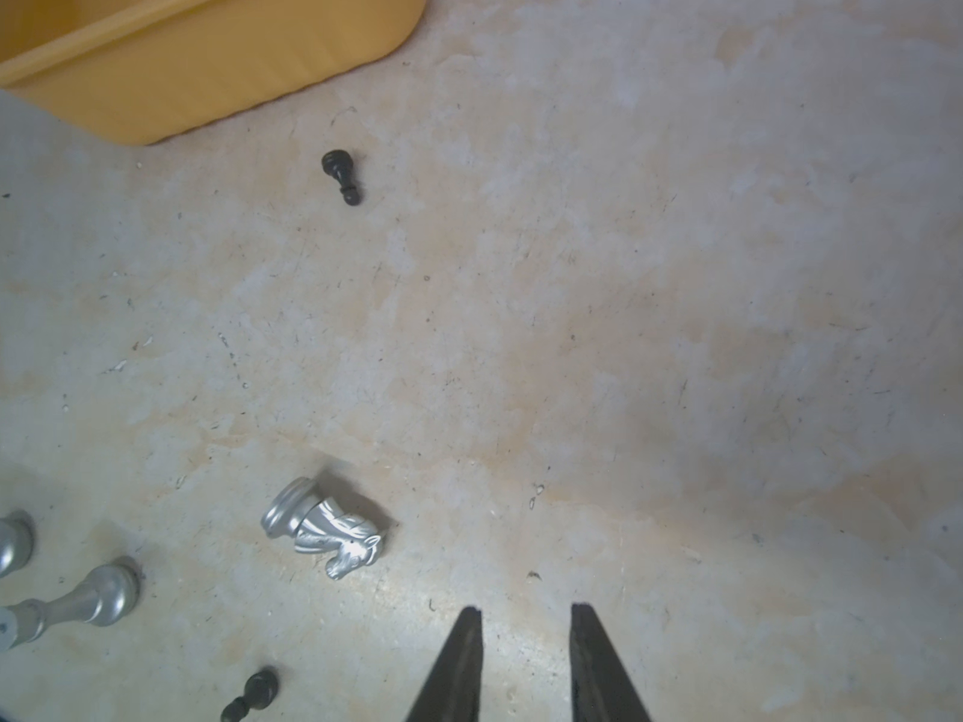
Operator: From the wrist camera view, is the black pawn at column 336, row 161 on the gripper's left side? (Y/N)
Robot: Y
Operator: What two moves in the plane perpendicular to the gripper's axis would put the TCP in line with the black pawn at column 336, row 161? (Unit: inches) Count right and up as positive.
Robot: (-4.0, 3.4)
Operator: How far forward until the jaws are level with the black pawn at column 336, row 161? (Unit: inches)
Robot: 6.6
